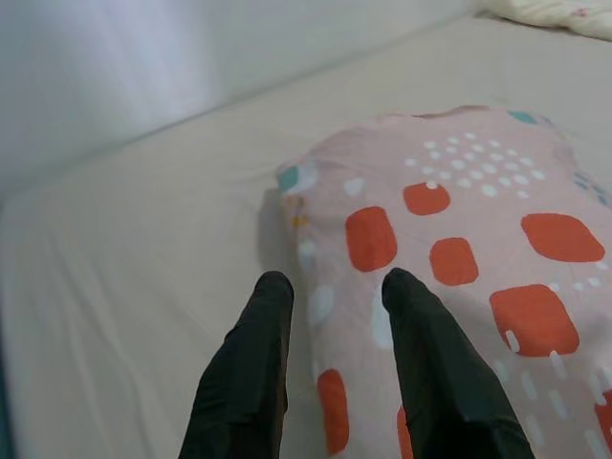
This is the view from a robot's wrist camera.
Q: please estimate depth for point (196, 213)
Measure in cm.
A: Depth: 55.9 centimetres.
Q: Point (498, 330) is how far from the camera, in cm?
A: Its depth is about 26.4 centimetres.
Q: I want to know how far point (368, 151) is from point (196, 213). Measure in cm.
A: I'd say 26.5 centimetres.
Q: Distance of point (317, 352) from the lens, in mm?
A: Point (317, 352) sits about 304 millimetres away.
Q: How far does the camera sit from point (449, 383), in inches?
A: It's about 2.6 inches away.
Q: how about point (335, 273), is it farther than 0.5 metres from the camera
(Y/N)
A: N
